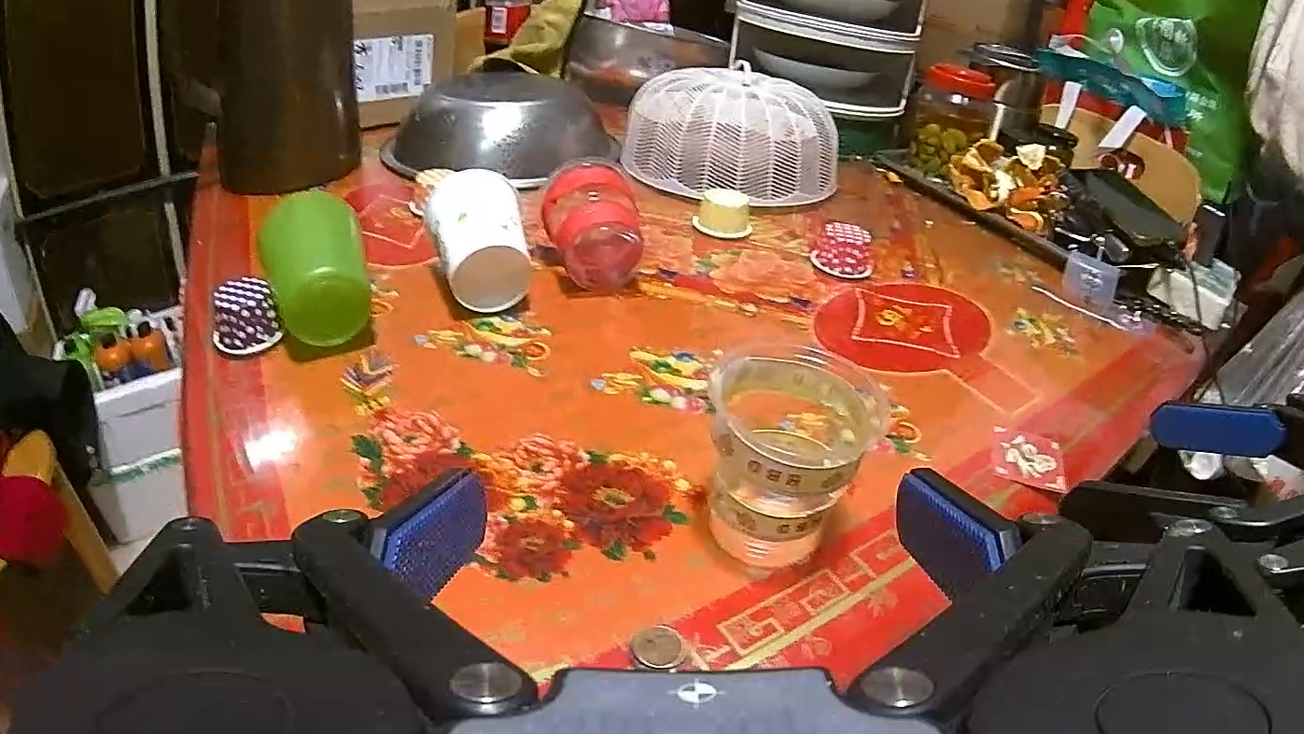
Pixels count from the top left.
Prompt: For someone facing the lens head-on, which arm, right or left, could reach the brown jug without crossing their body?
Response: right

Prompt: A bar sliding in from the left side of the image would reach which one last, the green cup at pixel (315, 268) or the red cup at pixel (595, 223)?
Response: the red cup

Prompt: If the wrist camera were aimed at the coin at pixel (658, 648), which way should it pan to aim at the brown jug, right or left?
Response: left

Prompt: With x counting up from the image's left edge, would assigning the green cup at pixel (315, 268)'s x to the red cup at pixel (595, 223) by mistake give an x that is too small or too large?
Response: too small

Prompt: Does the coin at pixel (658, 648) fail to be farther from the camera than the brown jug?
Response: yes

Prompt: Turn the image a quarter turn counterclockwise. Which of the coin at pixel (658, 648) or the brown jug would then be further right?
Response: the coin

